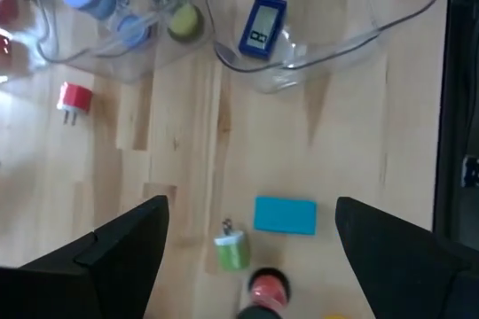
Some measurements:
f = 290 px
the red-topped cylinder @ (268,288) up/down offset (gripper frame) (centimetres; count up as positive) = -16.5
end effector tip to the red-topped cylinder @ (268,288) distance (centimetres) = 21.5
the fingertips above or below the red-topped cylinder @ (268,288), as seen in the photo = above
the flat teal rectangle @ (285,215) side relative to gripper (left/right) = right
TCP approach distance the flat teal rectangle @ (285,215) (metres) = 0.167
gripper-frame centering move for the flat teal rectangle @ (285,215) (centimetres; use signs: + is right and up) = (5.4, -10.0)
